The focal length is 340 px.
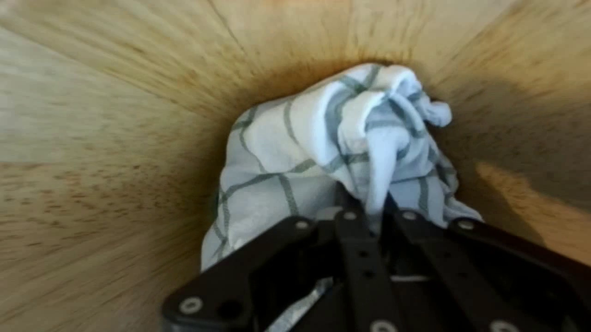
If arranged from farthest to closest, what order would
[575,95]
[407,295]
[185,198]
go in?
1. [185,198]
2. [575,95]
3. [407,295]

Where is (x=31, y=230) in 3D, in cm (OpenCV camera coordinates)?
(-10.7, 2.5, 13.7)

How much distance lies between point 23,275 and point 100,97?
0.274 feet

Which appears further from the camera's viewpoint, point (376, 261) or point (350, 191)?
point (350, 191)

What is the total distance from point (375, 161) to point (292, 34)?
0.06 metres

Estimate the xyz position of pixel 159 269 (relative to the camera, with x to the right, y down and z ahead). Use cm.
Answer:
(-8.4, 6.2, 20.6)

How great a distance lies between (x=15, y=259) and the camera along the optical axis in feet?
0.44

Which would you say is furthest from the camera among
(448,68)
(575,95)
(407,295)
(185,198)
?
(185,198)

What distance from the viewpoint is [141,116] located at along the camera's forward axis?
0.472ft

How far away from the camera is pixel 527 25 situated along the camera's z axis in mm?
99

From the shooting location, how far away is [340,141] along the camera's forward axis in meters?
0.14

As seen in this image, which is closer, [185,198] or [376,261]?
[376,261]

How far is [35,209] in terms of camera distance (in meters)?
0.13

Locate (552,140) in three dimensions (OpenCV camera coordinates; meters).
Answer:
(0.100, -0.011, 0.133)

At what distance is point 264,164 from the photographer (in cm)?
15.7

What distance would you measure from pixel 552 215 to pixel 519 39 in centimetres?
9.4

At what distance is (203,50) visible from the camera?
12.6 centimetres

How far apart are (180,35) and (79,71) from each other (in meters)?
0.03

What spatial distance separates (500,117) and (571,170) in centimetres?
3.4

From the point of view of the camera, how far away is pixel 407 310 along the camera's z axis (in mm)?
84

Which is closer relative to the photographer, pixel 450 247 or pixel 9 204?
pixel 450 247

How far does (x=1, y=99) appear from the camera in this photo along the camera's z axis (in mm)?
100

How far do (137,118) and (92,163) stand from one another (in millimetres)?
27
